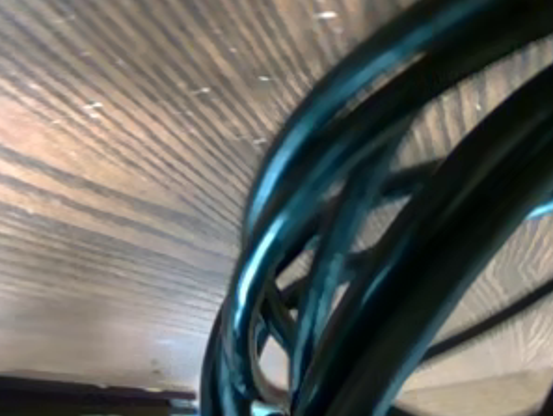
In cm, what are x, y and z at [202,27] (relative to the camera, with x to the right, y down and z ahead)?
(-1.1, -2.7, 9.1)

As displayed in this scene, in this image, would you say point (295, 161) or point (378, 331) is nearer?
point (378, 331)

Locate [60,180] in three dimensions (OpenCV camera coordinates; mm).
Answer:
(-46, -6, 133)

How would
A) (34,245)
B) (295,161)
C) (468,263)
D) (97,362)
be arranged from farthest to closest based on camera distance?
(97,362) > (34,245) > (295,161) > (468,263)

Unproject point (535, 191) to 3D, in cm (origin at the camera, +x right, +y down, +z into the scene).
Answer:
(3.6, -0.2, 8.3)

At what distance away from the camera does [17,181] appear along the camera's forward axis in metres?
0.132

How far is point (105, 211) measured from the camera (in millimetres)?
150

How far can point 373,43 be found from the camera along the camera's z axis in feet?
0.314

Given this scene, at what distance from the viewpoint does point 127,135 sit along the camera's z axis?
0.388 ft

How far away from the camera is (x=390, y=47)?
0.310ft

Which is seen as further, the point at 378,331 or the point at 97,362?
the point at 97,362

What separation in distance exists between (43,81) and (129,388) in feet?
1.264

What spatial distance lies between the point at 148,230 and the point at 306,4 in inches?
3.62

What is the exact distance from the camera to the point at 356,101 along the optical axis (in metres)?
0.107

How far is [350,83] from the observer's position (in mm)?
102

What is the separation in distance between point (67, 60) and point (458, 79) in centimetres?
6.1

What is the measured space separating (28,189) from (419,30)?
0.296 ft

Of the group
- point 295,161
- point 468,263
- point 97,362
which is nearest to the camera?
point 468,263

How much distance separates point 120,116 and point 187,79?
0.054 feet

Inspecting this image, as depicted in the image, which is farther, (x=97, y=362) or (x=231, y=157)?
(x=97, y=362)

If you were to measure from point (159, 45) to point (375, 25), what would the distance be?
33 mm

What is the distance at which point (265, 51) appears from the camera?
9.8 cm

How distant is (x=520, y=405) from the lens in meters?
0.805
